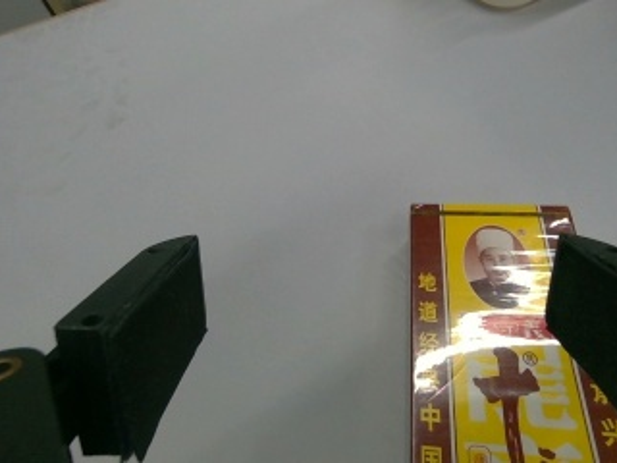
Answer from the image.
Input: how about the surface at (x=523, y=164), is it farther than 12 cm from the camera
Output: Yep
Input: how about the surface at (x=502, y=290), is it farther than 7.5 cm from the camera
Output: Yep
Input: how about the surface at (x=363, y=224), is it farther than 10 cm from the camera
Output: Yep
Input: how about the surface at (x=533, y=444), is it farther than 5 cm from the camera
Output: Yep
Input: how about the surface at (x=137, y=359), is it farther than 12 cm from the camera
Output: Nope
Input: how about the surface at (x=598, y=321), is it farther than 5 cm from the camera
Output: Yep
